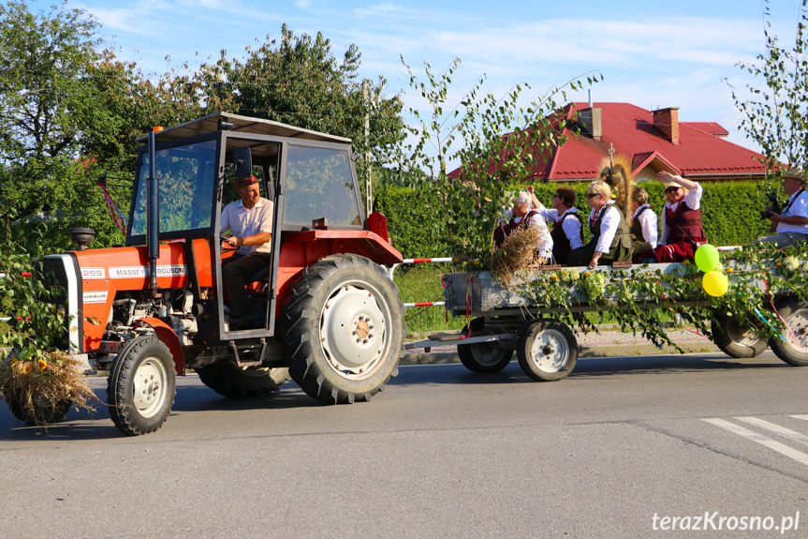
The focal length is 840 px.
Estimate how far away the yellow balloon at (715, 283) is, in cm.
828.1
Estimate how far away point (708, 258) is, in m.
8.336
